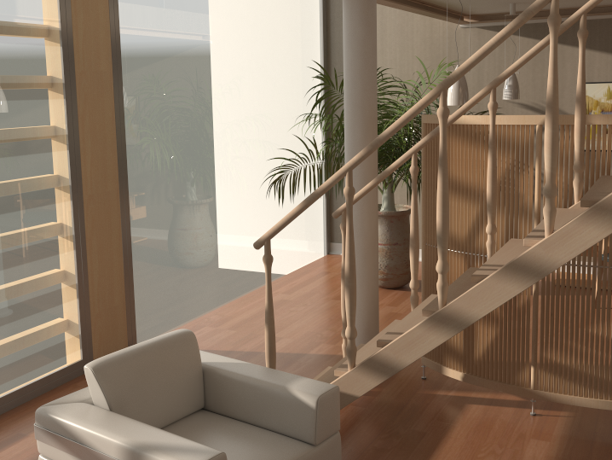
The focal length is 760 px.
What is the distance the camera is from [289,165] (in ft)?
22.3

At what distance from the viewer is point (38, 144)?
4.45 metres

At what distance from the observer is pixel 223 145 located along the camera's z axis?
635cm

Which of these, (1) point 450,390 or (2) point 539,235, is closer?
(2) point 539,235

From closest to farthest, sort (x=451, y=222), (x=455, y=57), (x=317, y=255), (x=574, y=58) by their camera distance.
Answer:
1. (x=451, y=222)
2. (x=574, y=58)
3. (x=455, y=57)
4. (x=317, y=255)

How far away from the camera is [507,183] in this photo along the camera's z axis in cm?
412

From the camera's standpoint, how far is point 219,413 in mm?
3396

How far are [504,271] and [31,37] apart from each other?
3.01m

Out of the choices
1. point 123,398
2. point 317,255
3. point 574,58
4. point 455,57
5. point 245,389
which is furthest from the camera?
point 317,255

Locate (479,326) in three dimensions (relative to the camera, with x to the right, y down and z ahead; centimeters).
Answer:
(98, 54, 436)

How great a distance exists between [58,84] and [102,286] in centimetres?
137

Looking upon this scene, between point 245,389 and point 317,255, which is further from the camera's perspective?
point 317,255

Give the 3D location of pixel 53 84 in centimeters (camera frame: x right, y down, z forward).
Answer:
(-154, -88, 452)

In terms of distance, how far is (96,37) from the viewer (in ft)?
15.9

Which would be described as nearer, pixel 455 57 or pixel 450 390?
pixel 450 390

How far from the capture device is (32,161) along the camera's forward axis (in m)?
4.42

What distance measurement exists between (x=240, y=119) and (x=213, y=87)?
50 centimetres

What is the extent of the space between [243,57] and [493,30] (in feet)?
8.25

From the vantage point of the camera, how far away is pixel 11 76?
13.9 feet

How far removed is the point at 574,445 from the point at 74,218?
317 centimetres

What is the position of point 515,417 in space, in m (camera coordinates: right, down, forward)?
(1.14, 1.02, 4.23)

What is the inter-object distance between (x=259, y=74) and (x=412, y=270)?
10.5 feet

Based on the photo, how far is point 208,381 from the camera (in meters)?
3.42
